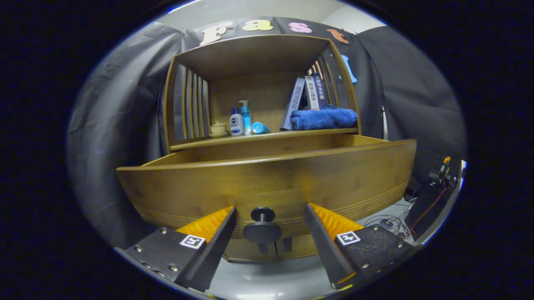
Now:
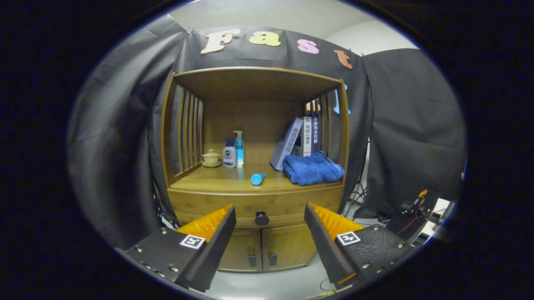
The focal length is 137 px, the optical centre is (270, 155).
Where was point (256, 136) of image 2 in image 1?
[263, 105]
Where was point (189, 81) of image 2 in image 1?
[189, 59]
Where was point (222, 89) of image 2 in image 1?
[222, 63]
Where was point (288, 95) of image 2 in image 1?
[286, 62]
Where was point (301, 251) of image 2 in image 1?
hidden
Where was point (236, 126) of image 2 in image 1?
[242, 98]
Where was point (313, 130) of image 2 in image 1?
[318, 87]
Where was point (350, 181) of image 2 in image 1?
hidden
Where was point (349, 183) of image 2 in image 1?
hidden
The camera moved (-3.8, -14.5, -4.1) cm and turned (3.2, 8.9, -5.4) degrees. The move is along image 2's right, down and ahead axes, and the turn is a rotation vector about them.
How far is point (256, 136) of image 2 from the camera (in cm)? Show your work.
Match in image 1: (263, 105)
Lens distortion: too large to triangulate
Depth ≈ 67.6 cm
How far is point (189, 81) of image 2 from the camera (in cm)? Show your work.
Match in image 1: (189, 59)
Lens distortion: too large to triangulate
Depth ≈ 32.8 cm
